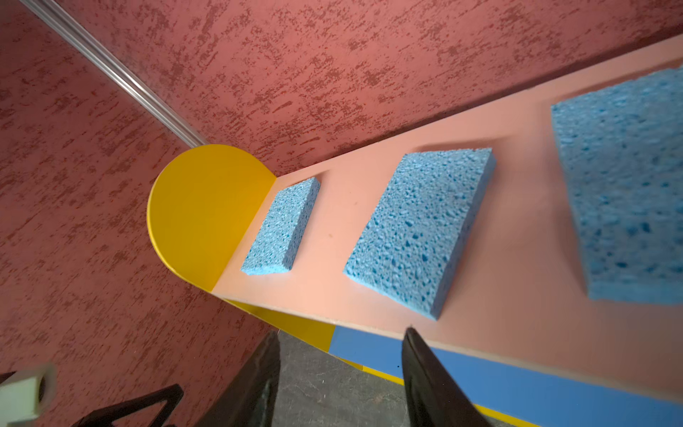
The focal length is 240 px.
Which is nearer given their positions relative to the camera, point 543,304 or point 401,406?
point 543,304

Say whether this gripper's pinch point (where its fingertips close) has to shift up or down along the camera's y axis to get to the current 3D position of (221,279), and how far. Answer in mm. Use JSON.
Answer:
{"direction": "down", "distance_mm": 42}

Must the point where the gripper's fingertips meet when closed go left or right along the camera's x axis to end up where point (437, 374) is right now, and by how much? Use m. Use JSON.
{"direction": "right", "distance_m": 0.030}

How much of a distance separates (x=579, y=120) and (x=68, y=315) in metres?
0.830

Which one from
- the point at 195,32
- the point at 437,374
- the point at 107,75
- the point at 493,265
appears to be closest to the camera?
the point at 437,374

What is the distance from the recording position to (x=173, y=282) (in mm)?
638

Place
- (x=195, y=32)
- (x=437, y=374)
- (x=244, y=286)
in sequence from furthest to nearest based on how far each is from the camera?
1. (x=195, y=32)
2. (x=244, y=286)
3. (x=437, y=374)

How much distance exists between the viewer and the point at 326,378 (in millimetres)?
599

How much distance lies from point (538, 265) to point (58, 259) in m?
0.779

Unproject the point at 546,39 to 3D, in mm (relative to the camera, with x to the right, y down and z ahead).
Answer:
(235, -176, 268)

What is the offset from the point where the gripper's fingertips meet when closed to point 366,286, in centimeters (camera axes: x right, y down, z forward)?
(2.3, 0.4, 8.2)

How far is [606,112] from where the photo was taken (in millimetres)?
136

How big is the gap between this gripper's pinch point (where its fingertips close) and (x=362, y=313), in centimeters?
8.2

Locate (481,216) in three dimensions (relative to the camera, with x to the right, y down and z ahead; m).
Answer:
(0.098, 0.006, 0.162)

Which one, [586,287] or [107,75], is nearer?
[586,287]

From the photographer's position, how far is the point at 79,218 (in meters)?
0.521

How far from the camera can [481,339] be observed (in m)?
0.123

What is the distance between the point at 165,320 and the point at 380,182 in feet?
2.232

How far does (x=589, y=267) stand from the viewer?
4.04 inches

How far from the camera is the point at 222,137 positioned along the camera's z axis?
0.655 meters

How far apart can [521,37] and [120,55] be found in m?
0.772

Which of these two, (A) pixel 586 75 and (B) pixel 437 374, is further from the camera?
(A) pixel 586 75

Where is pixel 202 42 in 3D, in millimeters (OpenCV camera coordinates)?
(-243, -280, 433)

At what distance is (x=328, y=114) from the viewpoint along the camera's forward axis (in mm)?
457

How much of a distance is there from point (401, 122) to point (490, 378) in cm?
37.0

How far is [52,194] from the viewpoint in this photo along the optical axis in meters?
0.496

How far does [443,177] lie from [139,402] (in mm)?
359
